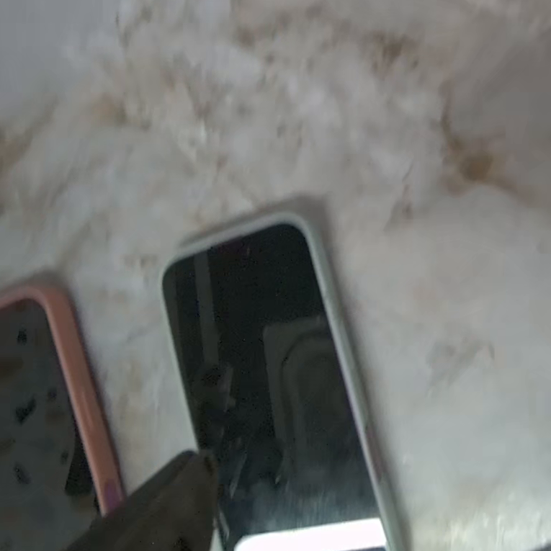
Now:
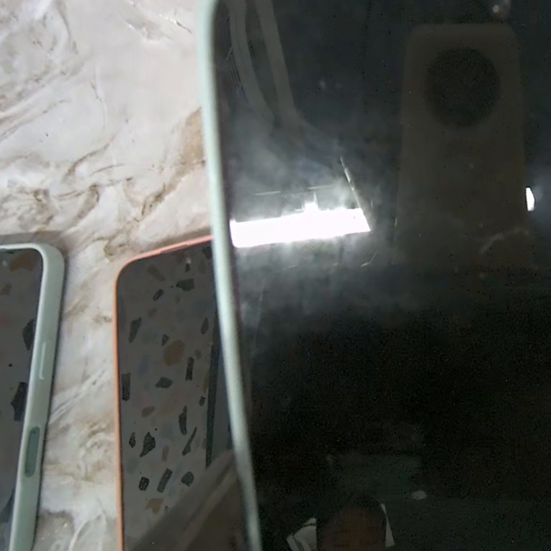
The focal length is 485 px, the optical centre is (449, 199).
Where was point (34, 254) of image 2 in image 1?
out of view
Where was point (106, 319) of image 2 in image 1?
out of view
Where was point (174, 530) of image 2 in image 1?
on the gripper
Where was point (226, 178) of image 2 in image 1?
moved
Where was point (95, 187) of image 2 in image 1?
out of view
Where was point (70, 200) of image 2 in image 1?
out of view
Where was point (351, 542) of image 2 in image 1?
moved
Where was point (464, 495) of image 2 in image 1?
moved
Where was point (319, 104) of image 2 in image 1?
moved
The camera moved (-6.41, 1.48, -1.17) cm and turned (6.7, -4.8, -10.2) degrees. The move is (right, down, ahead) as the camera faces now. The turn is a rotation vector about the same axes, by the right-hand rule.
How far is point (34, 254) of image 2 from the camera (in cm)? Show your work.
Match in image 1: out of view, so can't triangulate
Depth by eye ≈ 25.5 cm
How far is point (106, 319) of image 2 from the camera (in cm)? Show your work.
Match in image 1: out of view, so can't triangulate
Depth by eye ≈ 25.3 cm
